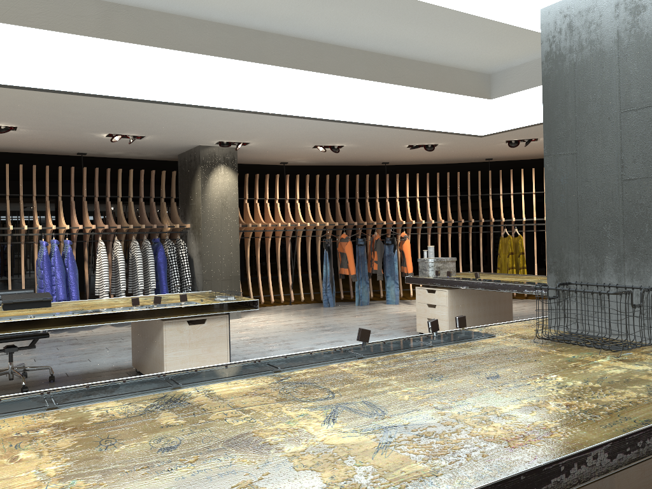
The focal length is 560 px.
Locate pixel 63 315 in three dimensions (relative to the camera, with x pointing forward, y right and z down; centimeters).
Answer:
(419, -195, 60)

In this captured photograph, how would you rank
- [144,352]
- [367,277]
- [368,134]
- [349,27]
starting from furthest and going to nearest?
[367,277] → [368,134] → [144,352] → [349,27]

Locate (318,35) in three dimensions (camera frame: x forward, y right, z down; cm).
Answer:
(415, -6, -146)

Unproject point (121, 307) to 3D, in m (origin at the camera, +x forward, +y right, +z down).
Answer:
(4.55, -1.65, 0.59)

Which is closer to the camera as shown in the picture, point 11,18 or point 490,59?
point 11,18

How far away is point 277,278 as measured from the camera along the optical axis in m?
18.3

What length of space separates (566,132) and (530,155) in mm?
8429

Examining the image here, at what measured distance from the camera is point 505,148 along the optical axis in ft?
32.5

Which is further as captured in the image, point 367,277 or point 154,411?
point 367,277

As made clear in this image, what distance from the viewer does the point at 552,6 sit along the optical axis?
310 cm

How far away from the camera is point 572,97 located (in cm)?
301

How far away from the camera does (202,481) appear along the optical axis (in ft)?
4.15

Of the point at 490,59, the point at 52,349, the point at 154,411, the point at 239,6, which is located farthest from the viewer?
the point at 52,349

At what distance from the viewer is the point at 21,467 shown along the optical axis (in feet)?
4.50

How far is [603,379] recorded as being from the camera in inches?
80.6

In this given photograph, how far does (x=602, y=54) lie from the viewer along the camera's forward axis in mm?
2861

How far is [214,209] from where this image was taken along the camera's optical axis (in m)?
8.97

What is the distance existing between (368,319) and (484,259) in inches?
546

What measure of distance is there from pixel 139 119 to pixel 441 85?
150 inches

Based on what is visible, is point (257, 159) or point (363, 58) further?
point (257, 159)

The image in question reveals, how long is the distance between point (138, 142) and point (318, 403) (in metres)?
7.45

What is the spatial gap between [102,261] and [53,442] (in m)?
7.28

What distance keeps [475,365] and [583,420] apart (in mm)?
711
